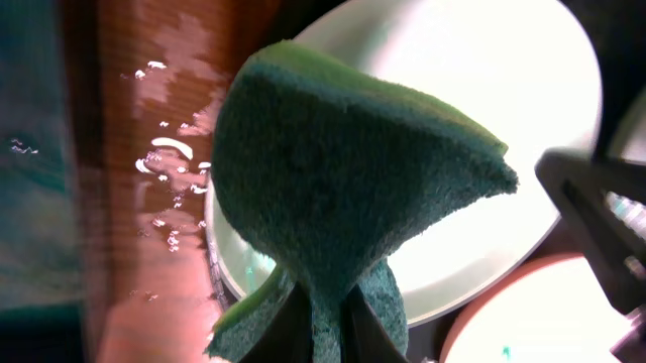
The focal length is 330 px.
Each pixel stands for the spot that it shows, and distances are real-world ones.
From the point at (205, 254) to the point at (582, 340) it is 13.5 inches.
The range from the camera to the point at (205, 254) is 7.1 inches.
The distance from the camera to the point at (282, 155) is 3.1 inches.
